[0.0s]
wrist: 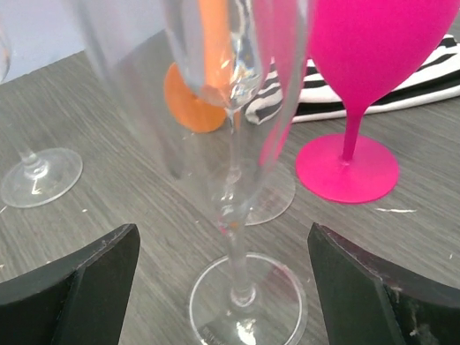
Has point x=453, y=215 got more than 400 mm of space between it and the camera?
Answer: no
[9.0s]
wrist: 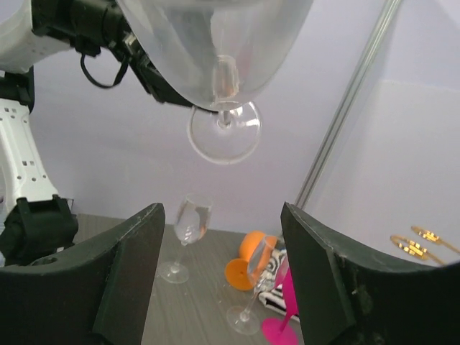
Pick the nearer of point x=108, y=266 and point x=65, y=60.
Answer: point x=108, y=266
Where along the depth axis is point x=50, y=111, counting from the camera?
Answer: around 639 mm
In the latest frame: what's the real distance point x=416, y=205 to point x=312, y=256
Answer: around 744 mm
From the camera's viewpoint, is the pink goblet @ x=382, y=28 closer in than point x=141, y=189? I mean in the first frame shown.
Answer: yes
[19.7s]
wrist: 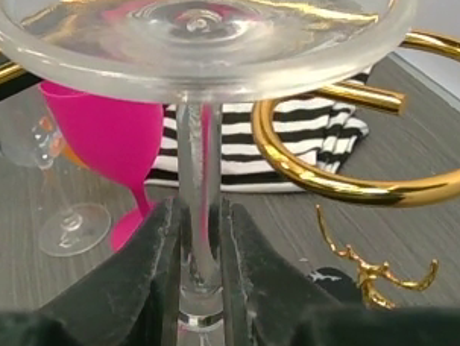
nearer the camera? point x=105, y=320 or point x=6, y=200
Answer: point x=105, y=320
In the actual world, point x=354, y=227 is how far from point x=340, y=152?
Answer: around 89 mm
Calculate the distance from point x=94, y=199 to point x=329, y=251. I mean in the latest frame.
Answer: around 235 mm
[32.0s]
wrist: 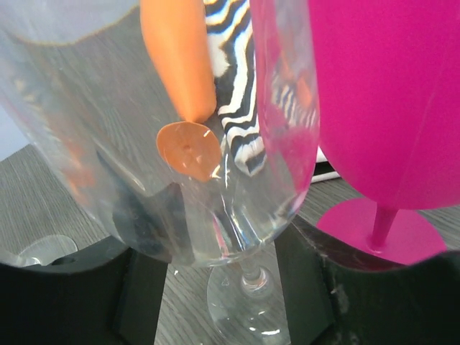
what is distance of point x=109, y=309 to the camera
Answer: around 68 mm
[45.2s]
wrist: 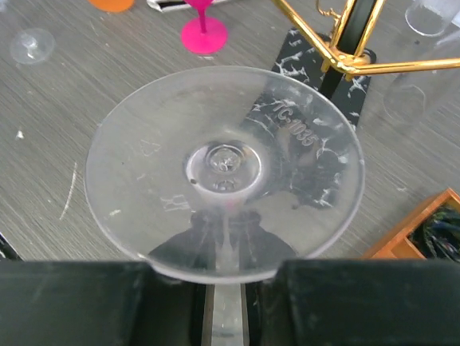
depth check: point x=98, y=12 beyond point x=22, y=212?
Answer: yes
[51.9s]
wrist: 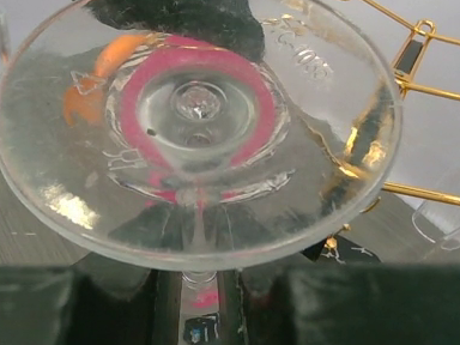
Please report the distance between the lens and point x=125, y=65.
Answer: around 86 mm
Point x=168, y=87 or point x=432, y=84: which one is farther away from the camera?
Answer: point x=432, y=84
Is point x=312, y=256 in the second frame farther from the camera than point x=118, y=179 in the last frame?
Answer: yes
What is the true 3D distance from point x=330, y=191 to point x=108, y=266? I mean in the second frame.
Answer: around 935 mm
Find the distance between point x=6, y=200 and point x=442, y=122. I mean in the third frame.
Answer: around 437 mm
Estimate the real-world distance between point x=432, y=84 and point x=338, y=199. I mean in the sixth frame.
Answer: around 666 mm
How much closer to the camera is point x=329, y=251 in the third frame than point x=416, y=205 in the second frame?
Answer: 222 mm
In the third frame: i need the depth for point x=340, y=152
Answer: around 550 mm
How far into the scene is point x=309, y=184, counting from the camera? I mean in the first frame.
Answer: around 251 mm
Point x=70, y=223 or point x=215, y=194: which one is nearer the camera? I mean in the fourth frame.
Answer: point x=215, y=194
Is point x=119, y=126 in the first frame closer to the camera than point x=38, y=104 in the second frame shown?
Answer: yes
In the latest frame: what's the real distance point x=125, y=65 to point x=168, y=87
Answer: around 10 mm
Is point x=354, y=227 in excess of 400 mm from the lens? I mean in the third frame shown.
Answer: yes
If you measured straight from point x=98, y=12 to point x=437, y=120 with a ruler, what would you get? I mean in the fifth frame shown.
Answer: around 559 mm
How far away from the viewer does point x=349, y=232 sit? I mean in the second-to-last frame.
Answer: around 398 mm
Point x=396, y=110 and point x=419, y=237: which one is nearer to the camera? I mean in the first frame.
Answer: point x=419, y=237
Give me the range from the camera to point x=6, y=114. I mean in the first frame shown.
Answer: around 367 mm
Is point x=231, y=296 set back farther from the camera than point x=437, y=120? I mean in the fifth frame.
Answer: no
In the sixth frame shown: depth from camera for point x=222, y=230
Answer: around 67 mm
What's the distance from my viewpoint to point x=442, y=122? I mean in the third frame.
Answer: around 575 mm
